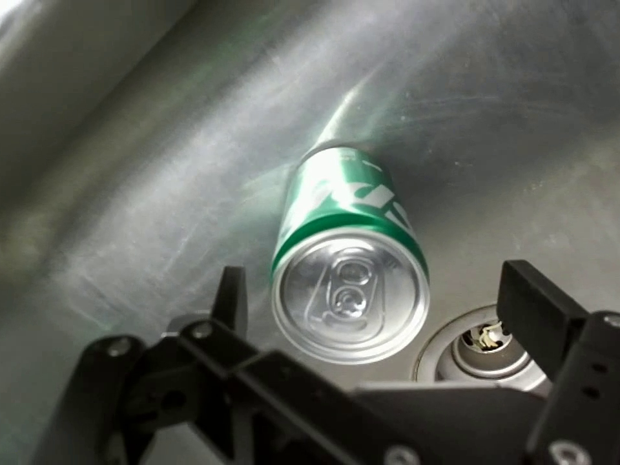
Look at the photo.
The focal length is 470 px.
- 10 centimetres of clearance, enough for the silver lid at pixel x=349, y=278? Write 1 for yes and 0 for no.
- 1
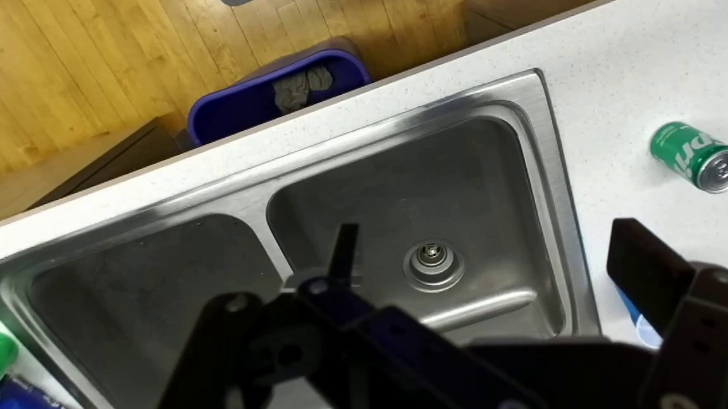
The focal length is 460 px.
- 6.5 centimetres of clearance, enough for the drain at pixel x=433, y=259? Write 1 for yes and 0 for no.
- 0
